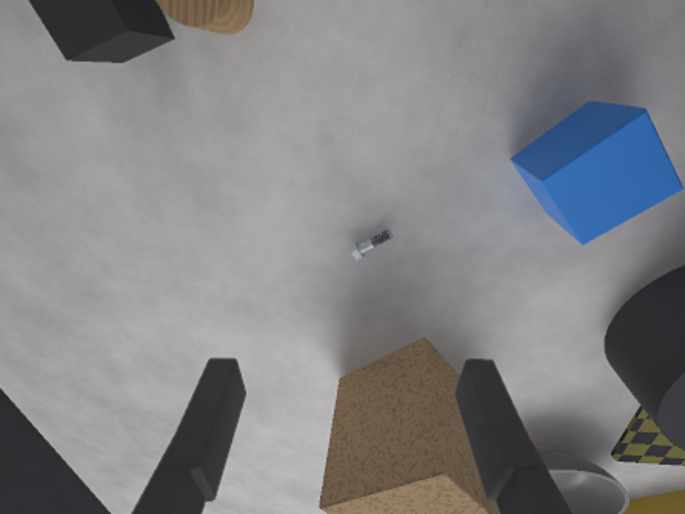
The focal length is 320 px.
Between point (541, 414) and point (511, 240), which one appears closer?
point (511, 240)

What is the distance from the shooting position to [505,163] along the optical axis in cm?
15.7

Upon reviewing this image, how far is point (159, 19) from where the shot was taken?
0.142m

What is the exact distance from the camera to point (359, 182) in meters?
0.171

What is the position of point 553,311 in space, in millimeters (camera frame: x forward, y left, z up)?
(195, -132, -35)

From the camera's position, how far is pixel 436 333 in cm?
21.5

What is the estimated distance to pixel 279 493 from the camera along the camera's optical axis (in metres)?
0.354

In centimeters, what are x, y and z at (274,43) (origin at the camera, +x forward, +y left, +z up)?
(14.6, 2.9, 9.4)

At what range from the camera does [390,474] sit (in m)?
0.158

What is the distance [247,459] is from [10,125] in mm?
325

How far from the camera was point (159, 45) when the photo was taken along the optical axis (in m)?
0.151

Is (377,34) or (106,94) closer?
(377,34)

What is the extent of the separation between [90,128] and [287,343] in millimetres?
174

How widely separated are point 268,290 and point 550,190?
6.54 inches

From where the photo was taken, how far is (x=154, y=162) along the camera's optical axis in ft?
0.592

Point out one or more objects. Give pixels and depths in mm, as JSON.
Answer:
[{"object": "bolt", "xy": [368, 243], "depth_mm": 180}, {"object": "block", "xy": [96, 11], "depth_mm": 121}, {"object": "box", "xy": [408, 462], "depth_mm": 156}, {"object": "cube", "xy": [598, 168], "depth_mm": 118}]

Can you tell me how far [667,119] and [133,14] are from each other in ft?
0.745
